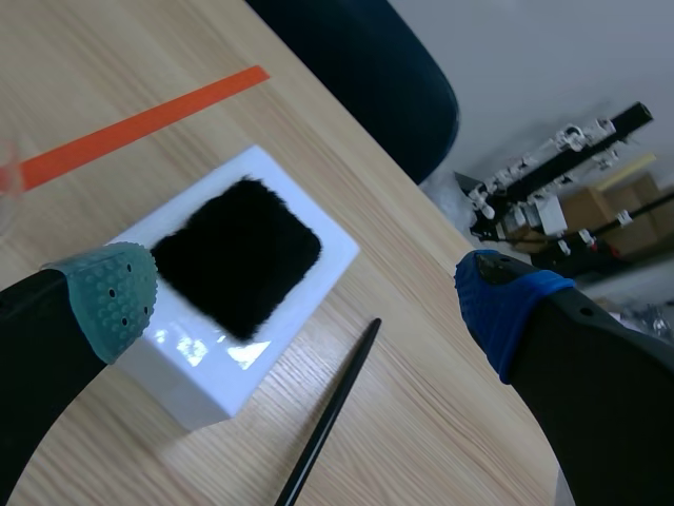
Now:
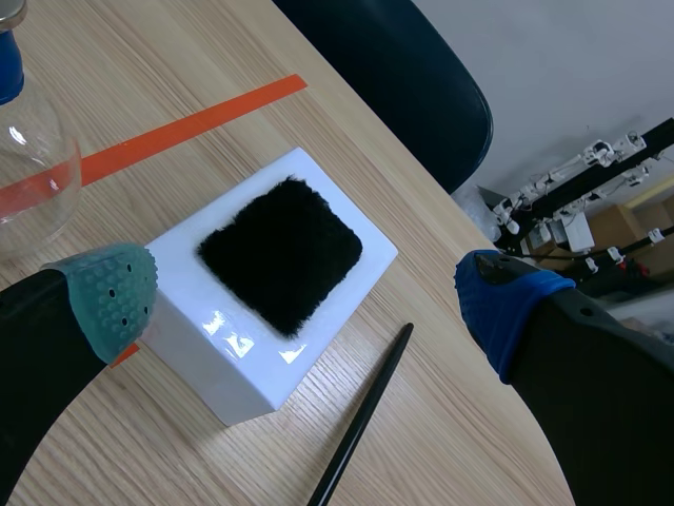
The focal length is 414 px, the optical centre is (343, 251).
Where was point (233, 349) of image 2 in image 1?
[185, 357]
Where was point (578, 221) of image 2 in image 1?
[551, 205]
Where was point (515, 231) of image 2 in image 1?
[490, 216]
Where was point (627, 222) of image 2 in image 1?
[598, 205]
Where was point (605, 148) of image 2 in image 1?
[575, 132]
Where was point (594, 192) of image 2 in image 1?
[566, 175]
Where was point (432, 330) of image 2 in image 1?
[400, 323]
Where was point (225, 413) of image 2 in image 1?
[185, 419]
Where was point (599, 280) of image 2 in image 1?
[572, 263]
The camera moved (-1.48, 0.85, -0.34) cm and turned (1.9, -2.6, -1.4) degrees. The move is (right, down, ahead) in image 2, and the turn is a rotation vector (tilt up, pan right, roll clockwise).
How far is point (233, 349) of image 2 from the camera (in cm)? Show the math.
Match in image 1: (185, 357)
Lens distortion: small
With the camera's turn undone = (185, 357) rotated by (-1.9, 2.6, 1.4) degrees = (202, 366)
Shift in x = 202 − 233 = -31 px
Pixels from centre = 202 − 343 = -141 px
Depth = (focal length × move right − pixels from centre × move ahead) / shift = (414 × (-1.48) − (-141) × (-0.34)) / (-31) = (-612.72 − 47.94) / (-31) = -660.66 / (-31) = 21.3 cm
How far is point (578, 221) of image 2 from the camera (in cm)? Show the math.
Match in image 1: (551, 205)
Lens distortion: small
With the camera's turn undone = (551, 205) rotated by (-1.9, 2.6, 1.4) degrees = (575, 223)
Shift in x = 575 − 578 = -3 px, too small to triangulate
Depth by eye ≈ 169.8 cm
